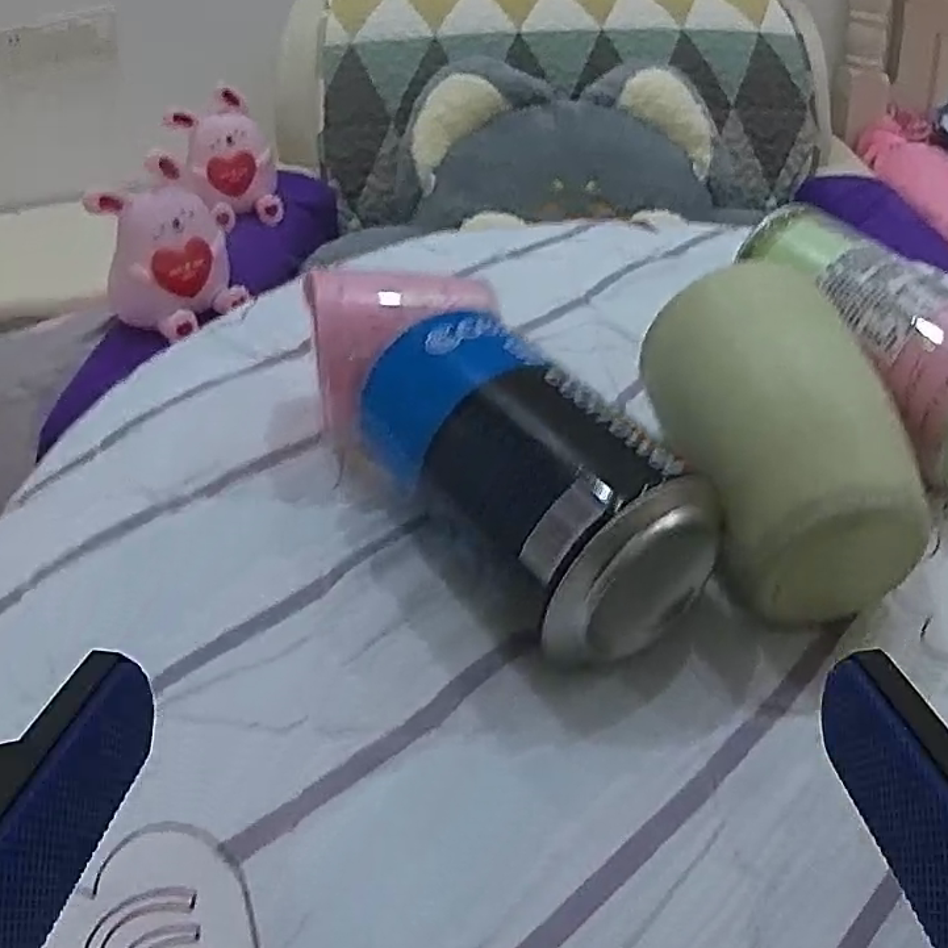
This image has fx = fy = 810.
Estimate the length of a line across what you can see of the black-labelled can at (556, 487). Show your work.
Real span ≈ 12.1 cm
Endpoints: (412, 326), (673, 618)
Span in pixels = √((673 - 412)² + (618 - 326)²) = 392 px
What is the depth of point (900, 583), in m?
0.22
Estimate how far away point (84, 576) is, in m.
0.25
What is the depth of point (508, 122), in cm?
88.3
